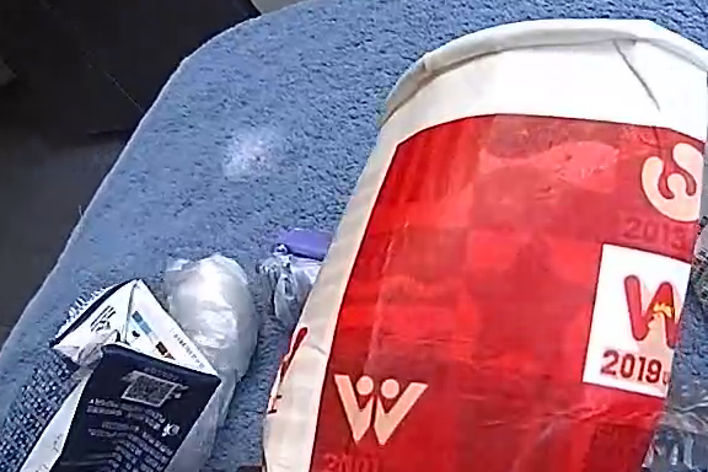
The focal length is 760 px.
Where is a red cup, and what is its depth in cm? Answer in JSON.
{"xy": [493, 411], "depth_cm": 10.4}
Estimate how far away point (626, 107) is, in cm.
11.4
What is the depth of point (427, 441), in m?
0.103
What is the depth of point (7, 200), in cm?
202.5
